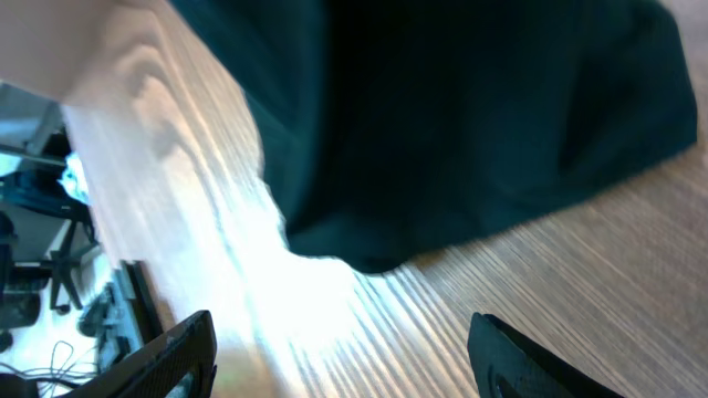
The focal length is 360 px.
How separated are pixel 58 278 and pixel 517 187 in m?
2.607

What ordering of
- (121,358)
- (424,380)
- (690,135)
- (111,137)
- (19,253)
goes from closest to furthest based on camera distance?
1. (690,135)
2. (424,380)
3. (121,358)
4. (111,137)
5. (19,253)

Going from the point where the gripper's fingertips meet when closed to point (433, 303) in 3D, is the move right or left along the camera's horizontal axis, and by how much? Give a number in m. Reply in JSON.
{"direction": "right", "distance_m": 0.048}

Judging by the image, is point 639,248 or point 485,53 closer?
point 639,248

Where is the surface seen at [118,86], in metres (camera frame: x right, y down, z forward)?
(-0.315, -0.151, 0.483)

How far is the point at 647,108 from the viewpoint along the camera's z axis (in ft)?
0.544

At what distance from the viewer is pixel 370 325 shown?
226 millimetres

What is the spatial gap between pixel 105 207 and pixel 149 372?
18.46 inches

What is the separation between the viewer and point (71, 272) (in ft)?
6.694

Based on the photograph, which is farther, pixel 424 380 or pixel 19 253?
pixel 19 253

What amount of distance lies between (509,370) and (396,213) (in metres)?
0.151

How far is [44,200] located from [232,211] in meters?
2.012

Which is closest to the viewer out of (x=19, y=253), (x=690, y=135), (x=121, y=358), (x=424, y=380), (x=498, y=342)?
(x=498, y=342)

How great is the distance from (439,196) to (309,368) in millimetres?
146

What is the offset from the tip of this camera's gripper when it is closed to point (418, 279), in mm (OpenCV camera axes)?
(41, 14, 119)

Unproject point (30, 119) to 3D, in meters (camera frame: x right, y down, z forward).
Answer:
(-1.414, -0.345, 1.570)

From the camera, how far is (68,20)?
1.713 ft

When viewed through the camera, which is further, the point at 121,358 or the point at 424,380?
the point at 121,358

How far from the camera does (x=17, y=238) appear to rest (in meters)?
1.914

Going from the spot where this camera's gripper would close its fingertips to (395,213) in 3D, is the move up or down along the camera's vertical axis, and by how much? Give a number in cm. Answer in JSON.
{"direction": "up", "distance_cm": 2.5}

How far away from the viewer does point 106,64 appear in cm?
51.6

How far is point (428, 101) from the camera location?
0.216 meters

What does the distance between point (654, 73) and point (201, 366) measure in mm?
220

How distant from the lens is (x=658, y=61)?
0.548 feet

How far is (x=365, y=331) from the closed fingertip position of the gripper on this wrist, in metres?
0.141

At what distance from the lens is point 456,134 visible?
0.692 feet

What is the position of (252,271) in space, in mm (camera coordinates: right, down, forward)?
(-79, 59, 289)
